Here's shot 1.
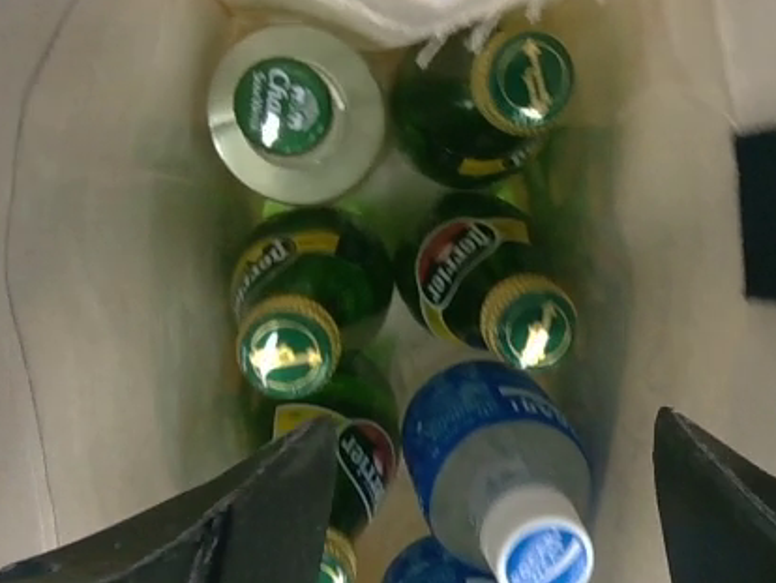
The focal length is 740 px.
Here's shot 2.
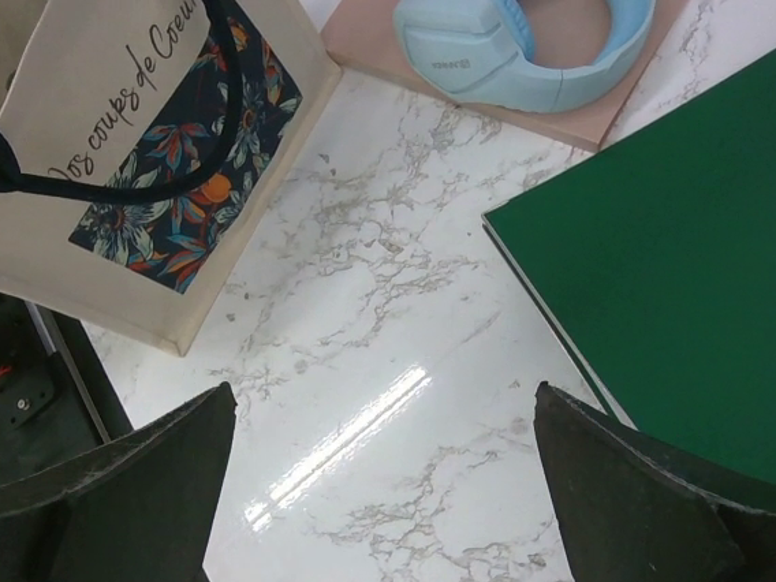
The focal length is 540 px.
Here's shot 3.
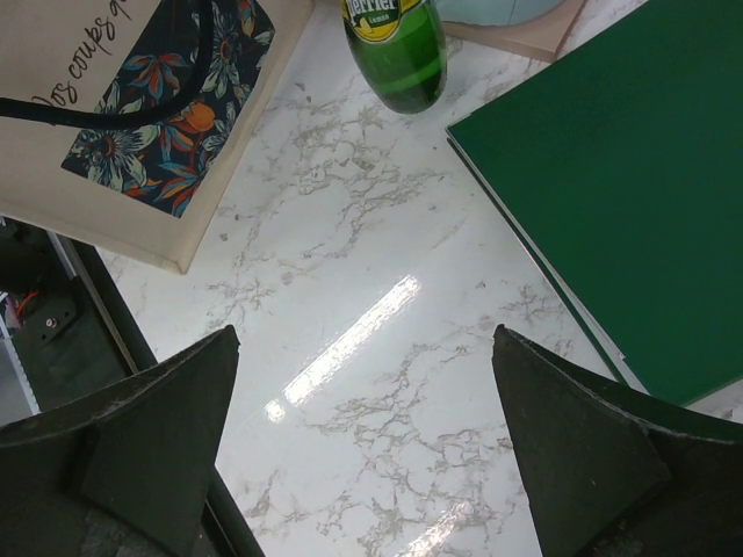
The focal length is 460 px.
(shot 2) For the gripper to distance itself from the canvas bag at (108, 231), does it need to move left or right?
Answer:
Right
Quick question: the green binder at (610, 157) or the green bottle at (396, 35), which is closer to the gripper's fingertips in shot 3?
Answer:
The green bottle
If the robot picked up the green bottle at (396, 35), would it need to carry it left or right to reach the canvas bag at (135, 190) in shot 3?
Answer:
Left
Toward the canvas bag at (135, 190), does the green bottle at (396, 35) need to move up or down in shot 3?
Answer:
Down
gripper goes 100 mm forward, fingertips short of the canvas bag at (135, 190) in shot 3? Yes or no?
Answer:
Yes
